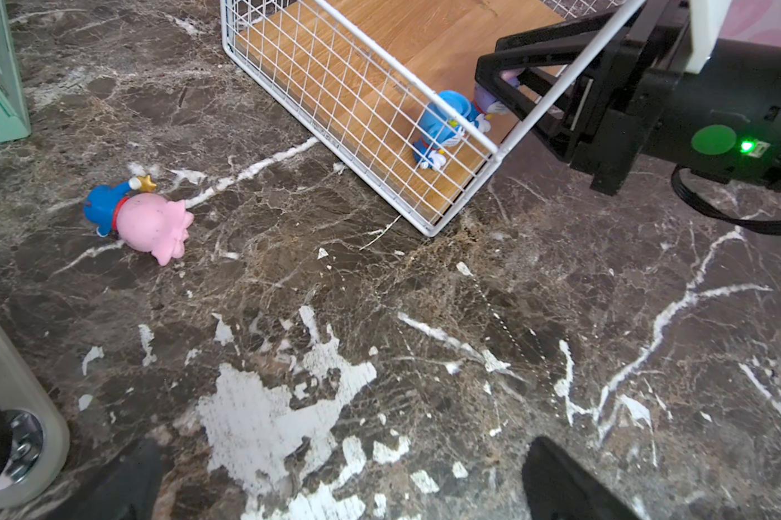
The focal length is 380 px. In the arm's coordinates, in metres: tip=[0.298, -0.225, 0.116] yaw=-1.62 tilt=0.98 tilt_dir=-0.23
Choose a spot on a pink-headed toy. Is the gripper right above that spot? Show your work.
Pink-headed toy: at (152, 224)
Going straight down, the gripper lands at: (285, 457)
Gap right in the picture: about -0.077 m
Gap up in the picture: about 0.097 m
Picture right, in the arm's axes = (cos(yaw), sin(yaw)) = (cos(-1.62), sin(-1.62)) = (-0.049, -0.999)
Picture up, in the arm's axes = (-sin(yaw), cos(yaw)) = (0.999, -0.049)
Move = gap right * picture right + gap up * picture up = -0.077 * (-0.049, -0.999) + 0.097 * (0.999, -0.049) = (0.101, 0.072) m
Target = tip + move = (0.298, -0.225) + (0.101, 0.072) = (0.399, -0.153) m
Distance to move = sqrt(0.101^2 + 0.072^2) = 0.124 m
Lined up (within 0.02 m)? 0.124 >= 0.02, so no
